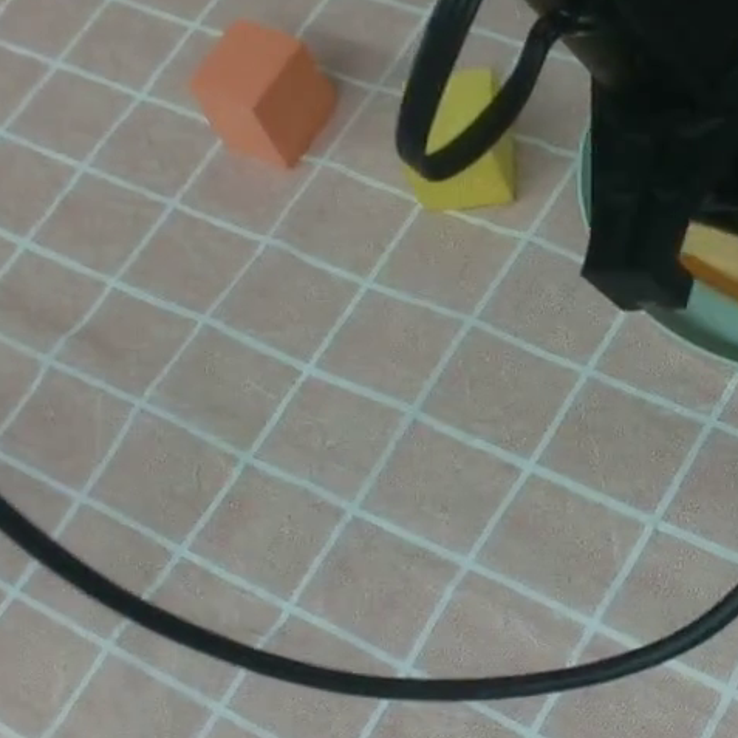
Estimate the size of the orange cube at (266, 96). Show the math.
Real size ≈ 5.0 cm
Opposite edges: (207, 54), (318, 133)
Apparent size = √((318 - 207)² + (133 - 54)²) = 136 px
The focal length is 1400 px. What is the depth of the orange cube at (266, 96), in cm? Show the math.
Depth = focal length × real size / apparent size = 1400 × 5.0 / 136 = 51.5 cm
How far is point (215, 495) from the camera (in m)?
0.492
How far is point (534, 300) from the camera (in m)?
0.499
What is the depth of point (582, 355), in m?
0.485
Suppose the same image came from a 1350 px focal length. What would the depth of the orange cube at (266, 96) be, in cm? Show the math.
Depth = focal length × real size / apparent size = 1350 × 5.0 / 136 = 49.6 cm
